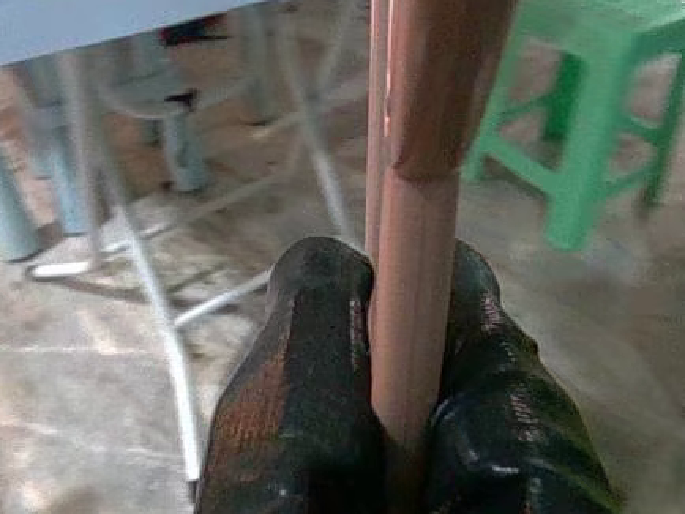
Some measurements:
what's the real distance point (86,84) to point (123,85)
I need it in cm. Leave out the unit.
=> 20.2
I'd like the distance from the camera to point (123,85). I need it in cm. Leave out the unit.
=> 90.4
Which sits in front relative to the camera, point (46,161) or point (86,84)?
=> point (86,84)
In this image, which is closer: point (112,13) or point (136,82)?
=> point (112,13)
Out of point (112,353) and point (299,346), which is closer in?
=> point (299,346)
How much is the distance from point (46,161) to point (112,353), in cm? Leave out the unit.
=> 39.6
